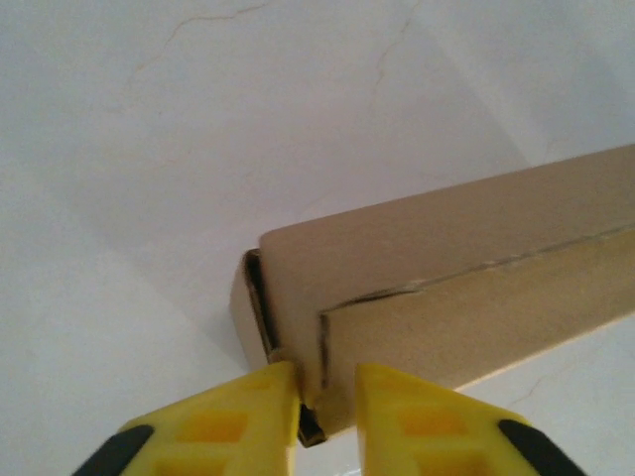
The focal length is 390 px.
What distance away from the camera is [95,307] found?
0.231 metres

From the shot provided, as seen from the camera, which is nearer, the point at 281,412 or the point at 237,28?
the point at 281,412

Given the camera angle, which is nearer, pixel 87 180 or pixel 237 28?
pixel 87 180

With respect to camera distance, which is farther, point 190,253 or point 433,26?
point 433,26

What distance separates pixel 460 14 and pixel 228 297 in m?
0.331

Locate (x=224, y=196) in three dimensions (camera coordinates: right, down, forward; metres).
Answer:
(-0.064, -0.028, 0.266)

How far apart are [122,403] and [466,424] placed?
219 millimetres

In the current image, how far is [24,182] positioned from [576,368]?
1.337 ft

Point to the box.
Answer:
[446, 258]

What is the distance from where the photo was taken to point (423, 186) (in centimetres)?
30.5

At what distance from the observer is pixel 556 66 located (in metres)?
0.373

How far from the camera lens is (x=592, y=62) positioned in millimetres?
387

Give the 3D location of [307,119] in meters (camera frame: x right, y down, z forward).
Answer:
(-0.008, -0.089, 0.295)

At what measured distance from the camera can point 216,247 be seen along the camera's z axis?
0.256 m

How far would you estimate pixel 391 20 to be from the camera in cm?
33.9

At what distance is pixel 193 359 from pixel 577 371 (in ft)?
0.926

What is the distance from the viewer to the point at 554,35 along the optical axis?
38.4 cm

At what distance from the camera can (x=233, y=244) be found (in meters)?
0.259
